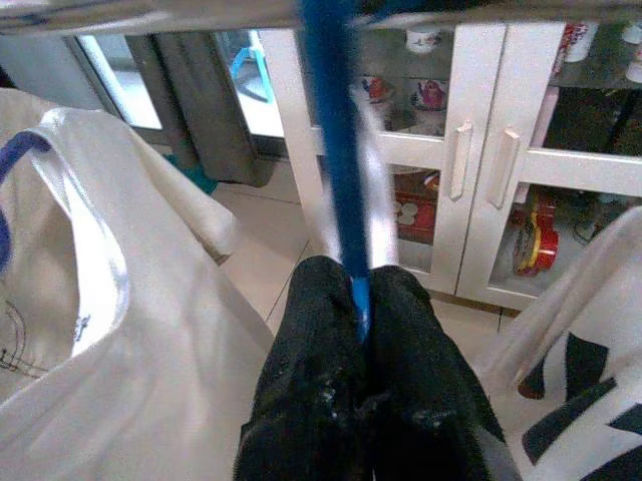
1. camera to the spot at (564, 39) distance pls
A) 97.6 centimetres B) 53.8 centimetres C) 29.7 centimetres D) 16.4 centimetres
B) 53.8 centimetres
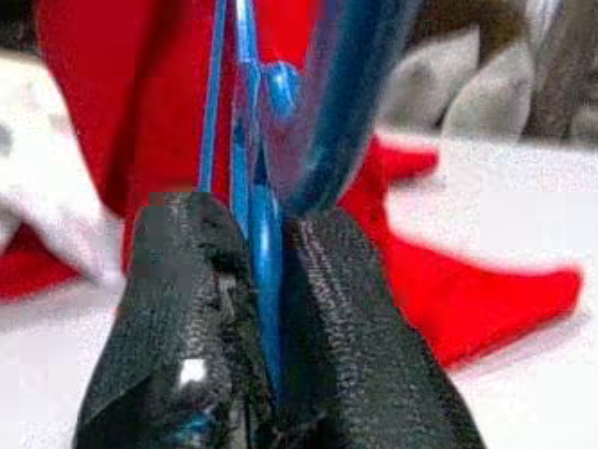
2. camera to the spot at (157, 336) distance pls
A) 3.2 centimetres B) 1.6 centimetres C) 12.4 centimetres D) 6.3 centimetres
D) 6.3 centimetres
